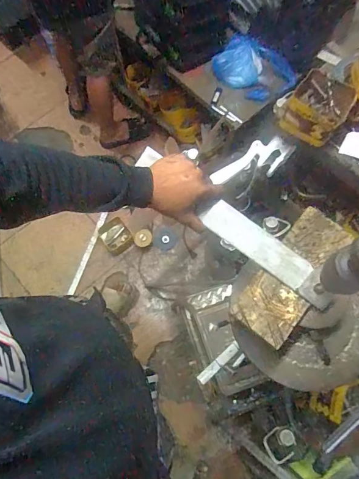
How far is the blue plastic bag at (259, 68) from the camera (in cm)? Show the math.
Opposite edges: (224, 46), (292, 87)
Actual size: about 27.7 cm
Apparent size = sqrt((292 - 224)^2 + (87 - 46)^2) = 79 px
Focal length: about 370 px
Depth = focal length * actual size / apparent size = 370 * 27.7 / 79 = 129.7 cm
